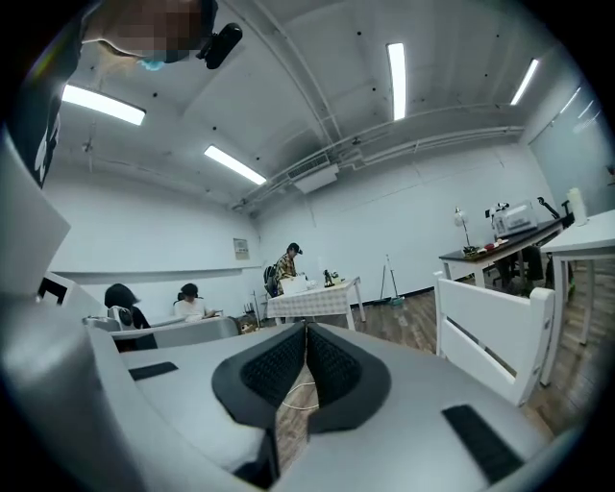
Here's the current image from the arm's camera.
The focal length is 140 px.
Note to self: check how much farther pixel 326,165 is from the camera than pixel 198,303. No need to be exact.
=> 76 centimeters
